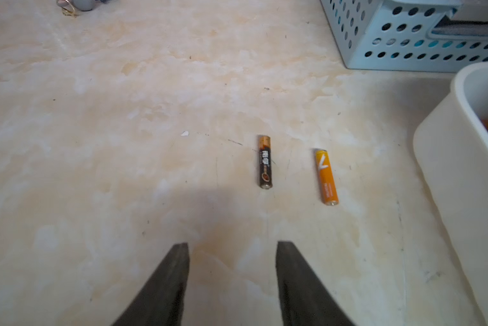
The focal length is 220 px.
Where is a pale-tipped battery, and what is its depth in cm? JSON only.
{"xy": [265, 180], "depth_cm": 17.3}
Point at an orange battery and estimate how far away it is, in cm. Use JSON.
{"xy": [327, 182], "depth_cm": 17.4}
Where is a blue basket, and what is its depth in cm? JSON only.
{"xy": [382, 23], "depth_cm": 20.5}
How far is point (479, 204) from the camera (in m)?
0.14
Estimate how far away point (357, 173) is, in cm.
18.8
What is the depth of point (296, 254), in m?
0.09
